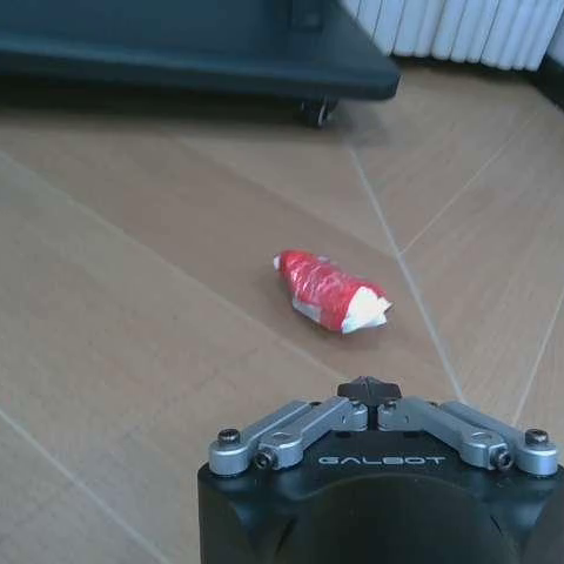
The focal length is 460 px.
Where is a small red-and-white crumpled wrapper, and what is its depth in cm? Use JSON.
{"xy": [330, 291], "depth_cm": 32.9}
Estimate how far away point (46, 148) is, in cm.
44.2
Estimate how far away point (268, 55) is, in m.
0.493
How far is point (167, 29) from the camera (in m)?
0.482
